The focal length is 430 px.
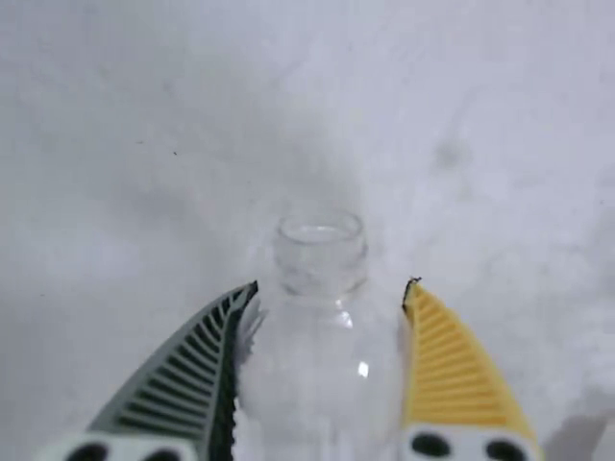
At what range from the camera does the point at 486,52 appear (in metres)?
0.145

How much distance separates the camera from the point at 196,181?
144mm

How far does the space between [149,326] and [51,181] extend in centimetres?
5.7

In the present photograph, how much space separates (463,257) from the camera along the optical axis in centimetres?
15.4

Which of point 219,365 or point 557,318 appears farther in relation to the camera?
point 557,318

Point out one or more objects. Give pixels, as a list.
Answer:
- clear plastic bottle [319, 240]

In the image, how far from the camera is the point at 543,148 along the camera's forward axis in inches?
5.94

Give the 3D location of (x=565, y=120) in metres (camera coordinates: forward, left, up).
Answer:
(0.150, -0.088, 0.038)

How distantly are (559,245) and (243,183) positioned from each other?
0.114m

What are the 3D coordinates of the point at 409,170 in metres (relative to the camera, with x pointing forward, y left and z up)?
(0.148, -0.035, 0.021)

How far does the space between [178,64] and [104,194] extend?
0.158ft

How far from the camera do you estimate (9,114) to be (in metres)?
0.137

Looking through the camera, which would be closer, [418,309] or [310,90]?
[418,309]

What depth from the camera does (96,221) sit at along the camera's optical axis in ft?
0.470

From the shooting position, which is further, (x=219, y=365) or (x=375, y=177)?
(x=375, y=177)

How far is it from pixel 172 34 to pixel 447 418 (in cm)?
13.2

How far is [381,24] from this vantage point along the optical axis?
142 mm

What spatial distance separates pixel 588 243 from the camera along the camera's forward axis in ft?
0.513
